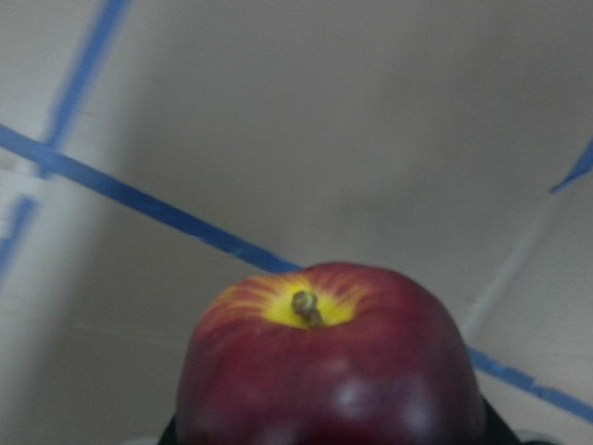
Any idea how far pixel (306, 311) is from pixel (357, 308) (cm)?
1.7 centimetres.
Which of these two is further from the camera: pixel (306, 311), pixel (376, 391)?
Pixel (306, 311).
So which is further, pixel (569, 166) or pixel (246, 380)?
Pixel (569, 166).
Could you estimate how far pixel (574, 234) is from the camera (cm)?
26.0 centimetres.
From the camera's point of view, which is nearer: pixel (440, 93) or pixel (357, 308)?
Pixel (357, 308).
